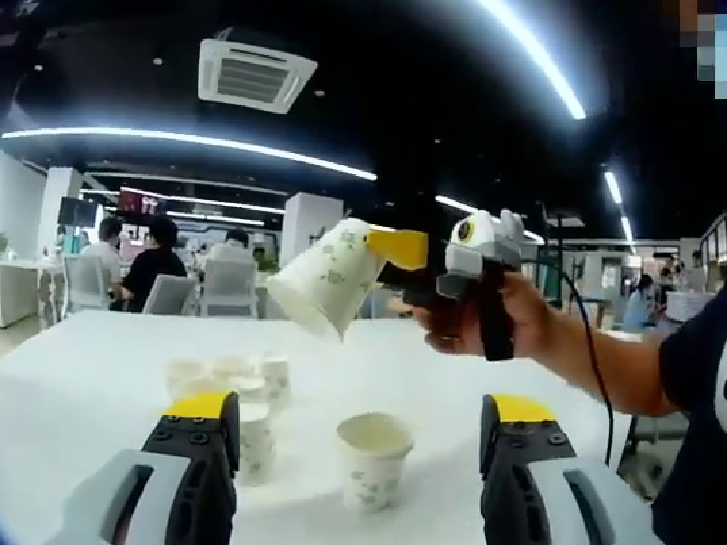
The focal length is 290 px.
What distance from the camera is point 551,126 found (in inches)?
90.17

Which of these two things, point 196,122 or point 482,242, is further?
point 196,122

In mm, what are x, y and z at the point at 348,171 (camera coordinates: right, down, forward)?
(-227, -1525, 4130)

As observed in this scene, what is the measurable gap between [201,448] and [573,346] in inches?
12.31

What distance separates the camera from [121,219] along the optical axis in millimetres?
2077

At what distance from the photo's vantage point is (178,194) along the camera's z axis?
15.864 ft

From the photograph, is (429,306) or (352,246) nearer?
(352,246)

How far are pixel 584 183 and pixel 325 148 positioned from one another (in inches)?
152.27

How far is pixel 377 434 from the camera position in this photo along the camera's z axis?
0.832 feet

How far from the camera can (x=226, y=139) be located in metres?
3.246

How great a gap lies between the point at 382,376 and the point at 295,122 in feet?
10.628

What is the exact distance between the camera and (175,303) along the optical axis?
1546 millimetres

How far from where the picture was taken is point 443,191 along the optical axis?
4.544 metres

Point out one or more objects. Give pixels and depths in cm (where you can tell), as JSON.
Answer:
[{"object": "counter", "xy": [99, 361]}, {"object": "lone upright cup", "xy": [374, 459], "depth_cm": 20.4}]

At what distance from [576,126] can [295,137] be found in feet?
11.110

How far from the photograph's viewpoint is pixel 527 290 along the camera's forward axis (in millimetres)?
249

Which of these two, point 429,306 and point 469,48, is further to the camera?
point 469,48

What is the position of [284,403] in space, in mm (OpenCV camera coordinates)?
(-133, 223, 438)
